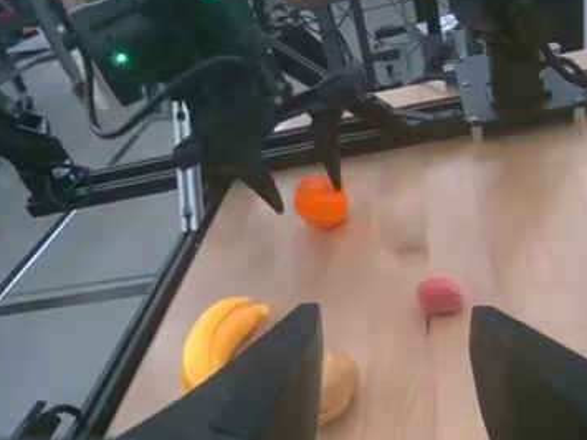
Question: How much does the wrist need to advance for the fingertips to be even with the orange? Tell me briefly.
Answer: Estimated 0.398 m.

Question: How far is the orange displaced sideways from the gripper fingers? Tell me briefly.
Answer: Looks like 0.043 m left.

